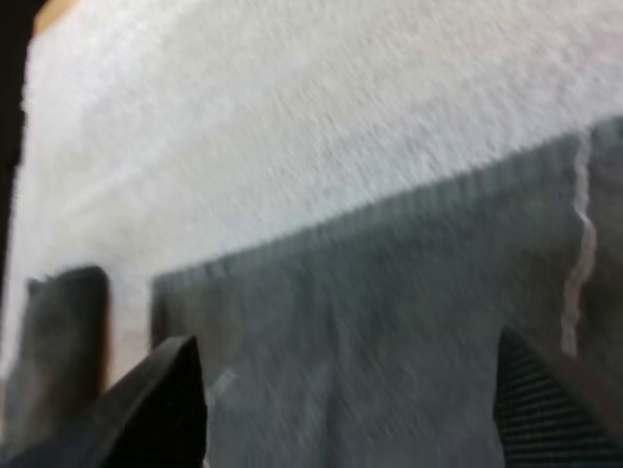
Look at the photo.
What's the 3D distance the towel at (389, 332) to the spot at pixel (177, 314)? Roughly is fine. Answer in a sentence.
The distance is about 17 centimeters.

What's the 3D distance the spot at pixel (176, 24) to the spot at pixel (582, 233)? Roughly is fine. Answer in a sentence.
The distance is about 35 centimeters.

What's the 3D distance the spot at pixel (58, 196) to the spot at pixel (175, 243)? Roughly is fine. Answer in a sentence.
The distance is about 25 centimeters.

